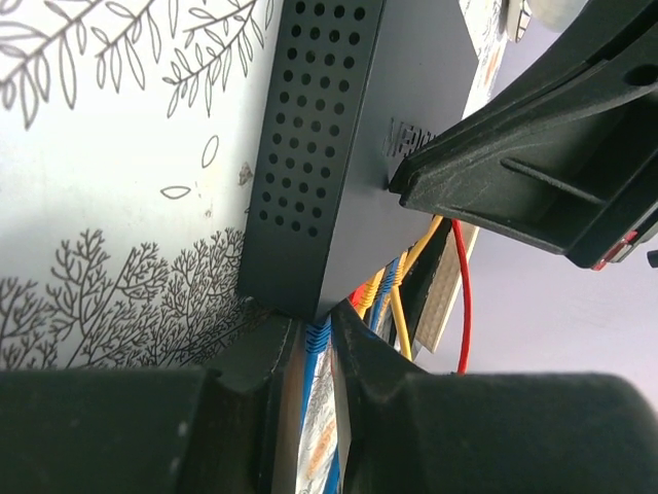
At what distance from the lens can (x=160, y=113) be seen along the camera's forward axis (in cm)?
7.3

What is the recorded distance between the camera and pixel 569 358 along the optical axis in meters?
0.71

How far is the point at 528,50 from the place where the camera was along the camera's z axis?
55.8cm

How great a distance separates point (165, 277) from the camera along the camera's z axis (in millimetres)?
87

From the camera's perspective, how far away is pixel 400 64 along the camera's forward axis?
0.10 meters

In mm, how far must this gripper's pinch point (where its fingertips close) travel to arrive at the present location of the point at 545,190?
96

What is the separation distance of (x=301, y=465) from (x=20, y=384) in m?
0.25

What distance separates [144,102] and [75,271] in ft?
0.10

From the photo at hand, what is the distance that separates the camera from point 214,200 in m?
0.09

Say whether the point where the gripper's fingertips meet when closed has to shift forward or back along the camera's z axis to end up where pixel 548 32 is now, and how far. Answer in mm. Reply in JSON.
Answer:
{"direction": "forward", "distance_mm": 389}

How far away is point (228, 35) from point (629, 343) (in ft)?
2.63

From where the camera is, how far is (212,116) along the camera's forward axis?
85mm

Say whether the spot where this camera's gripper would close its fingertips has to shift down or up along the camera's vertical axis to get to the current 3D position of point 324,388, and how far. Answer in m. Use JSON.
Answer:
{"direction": "down", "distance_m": 0.064}

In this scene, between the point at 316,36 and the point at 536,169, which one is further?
the point at 536,169

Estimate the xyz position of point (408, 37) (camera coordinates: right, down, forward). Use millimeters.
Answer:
(23, -56, 104)

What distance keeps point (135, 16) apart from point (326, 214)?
0.183 feet

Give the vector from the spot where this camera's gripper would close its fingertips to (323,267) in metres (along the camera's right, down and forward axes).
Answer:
(0.002, -0.014, -0.046)

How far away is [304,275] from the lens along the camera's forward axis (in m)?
0.10

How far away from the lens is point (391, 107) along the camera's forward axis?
0.358 ft

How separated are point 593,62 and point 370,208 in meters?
0.09

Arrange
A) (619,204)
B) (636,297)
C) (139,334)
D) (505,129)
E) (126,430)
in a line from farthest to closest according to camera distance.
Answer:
(636,297) → (619,204) → (505,129) → (139,334) → (126,430)

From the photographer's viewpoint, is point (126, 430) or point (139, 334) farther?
point (139, 334)

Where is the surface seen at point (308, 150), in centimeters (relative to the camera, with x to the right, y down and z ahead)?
(-0.3, -2.4, 9.8)

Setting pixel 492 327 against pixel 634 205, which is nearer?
pixel 634 205

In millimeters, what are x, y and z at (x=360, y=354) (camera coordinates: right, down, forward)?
(8, 22, 87)

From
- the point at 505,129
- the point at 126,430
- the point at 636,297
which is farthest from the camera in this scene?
the point at 636,297

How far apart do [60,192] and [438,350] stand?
0.87m
